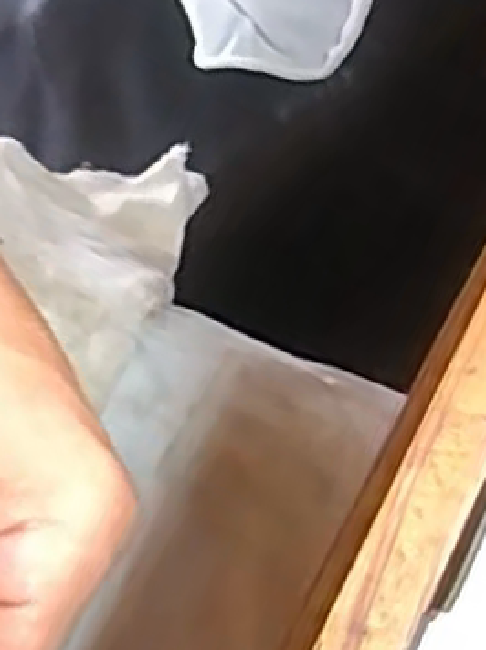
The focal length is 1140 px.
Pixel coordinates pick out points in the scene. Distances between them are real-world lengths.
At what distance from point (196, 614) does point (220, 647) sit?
15 millimetres

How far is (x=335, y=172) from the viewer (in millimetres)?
708

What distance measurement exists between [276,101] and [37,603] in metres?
0.515

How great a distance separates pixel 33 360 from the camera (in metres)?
0.244

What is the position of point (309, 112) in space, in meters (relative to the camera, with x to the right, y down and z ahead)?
(0.043, -0.136, 0.716)

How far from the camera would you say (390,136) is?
28.48 inches

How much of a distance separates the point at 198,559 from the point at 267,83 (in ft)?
1.128

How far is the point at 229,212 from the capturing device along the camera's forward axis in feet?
2.250

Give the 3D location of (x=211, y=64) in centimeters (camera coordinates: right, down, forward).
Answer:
(-2.0, -16.3, 69.5)

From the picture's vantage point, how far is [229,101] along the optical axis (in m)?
0.700

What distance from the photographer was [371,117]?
722 mm

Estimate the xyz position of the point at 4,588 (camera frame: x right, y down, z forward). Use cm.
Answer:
(-4.8, 5.2, 23.7)

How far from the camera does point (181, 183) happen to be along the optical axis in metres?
0.669

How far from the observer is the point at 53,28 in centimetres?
72.2

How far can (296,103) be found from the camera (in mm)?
713
